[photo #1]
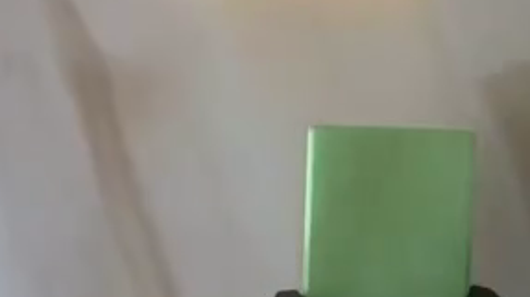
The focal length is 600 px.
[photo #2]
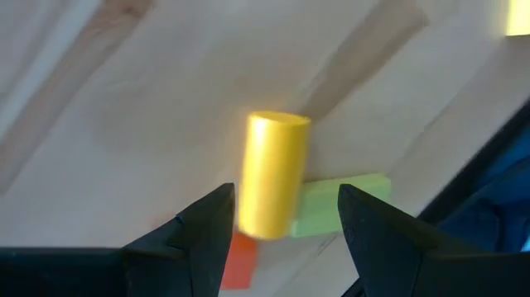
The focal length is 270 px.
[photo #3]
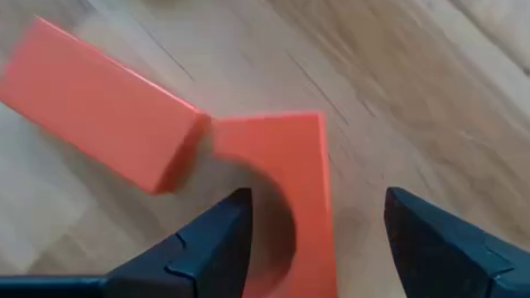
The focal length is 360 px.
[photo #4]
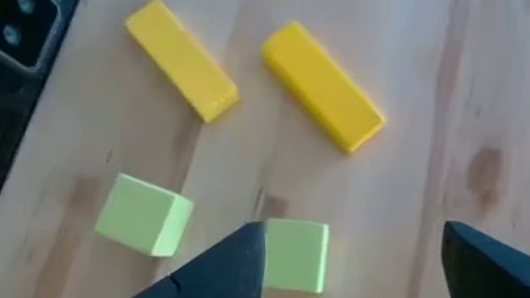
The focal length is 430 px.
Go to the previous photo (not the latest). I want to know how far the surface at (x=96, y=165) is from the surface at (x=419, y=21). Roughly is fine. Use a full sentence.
A straight line from the surface at (x=96, y=165) to the surface at (x=419, y=21) would be 12 cm long.
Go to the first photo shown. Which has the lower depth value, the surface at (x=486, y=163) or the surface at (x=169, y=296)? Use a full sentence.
Checking the surface at (x=486, y=163) against the surface at (x=169, y=296), the one with less depth is the surface at (x=486, y=163).
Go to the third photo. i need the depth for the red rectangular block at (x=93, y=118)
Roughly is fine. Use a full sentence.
From the lens, the red rectangular block at (x=93, y=118) is about 11 cm away.
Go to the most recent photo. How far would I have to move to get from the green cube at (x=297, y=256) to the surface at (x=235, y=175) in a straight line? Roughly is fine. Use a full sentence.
The distance of the green cube at (x=297, y=256) from the surface at (x=235, y=175) is about 6 cm.
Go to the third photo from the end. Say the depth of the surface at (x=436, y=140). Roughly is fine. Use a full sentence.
From the lens, the surface at (x=436, y=140) is about 18 cm away.
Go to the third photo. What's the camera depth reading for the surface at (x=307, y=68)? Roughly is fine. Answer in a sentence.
The camera's distance to the surface at (x=307, y=68) comes out to 12 cm.
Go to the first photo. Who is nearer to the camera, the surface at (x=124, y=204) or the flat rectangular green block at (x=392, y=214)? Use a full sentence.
Comparing the surface at (x=124, y=204) and the flat rectangular green block at (x=392, y=214), the smaller distance from the camera belongs to the flat rectangular green block at (x=392, y=214).
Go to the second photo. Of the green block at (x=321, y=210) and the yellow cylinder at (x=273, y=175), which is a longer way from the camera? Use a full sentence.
Comparing the yellow cylinder at (x=273, y=175) and the green block at (x=321, y=210), the more distant object is the green block.
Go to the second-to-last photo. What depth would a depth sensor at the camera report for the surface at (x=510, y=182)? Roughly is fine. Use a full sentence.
The surface at (x=510, y=182) lies at roughly 11 cm from the camera.
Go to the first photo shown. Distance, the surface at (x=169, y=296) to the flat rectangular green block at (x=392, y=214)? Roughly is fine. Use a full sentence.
From the surface at (x=169, y=296) to the flat rectangular green block at (x=392, y=214) it is 7 cm.
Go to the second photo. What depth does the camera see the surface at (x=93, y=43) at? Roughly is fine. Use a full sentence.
The surface at (x=93, y=43) lies at roughly 12 cm from the camera.
